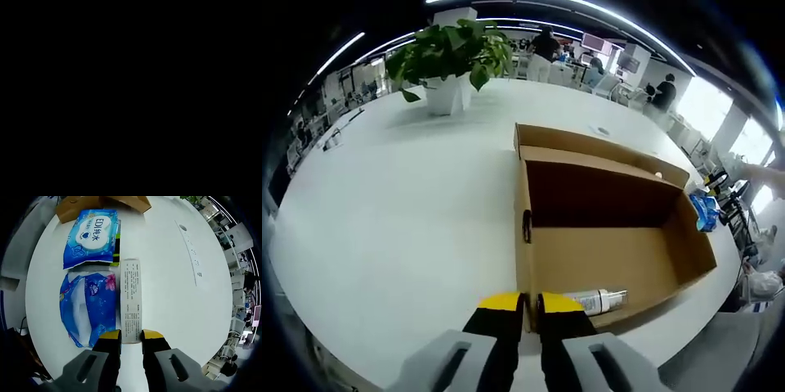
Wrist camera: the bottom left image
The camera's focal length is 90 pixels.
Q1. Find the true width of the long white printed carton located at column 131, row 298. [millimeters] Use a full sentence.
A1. From the image, the width of the long white printed carton located at column 131, row 298 is estimated at 27 millimetres.

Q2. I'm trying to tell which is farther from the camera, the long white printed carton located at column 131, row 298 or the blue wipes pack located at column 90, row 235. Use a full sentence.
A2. Comparing the blue wipes pack located at column 90, row 235 and the long white printed carton located at column 131, row 298, the more distant object is the blue wipes pack.

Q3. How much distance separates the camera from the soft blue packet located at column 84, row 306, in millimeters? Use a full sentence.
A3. The range from the camera to the soft blue packet located at column 84, row 306 is 104 millimetres.

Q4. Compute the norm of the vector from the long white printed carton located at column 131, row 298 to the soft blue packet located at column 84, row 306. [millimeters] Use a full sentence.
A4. The real-world distance between the long white printed carton located at column 131, row 298 and the soft blue packet located at column 84, row 306 is approximately 65 millimetres.

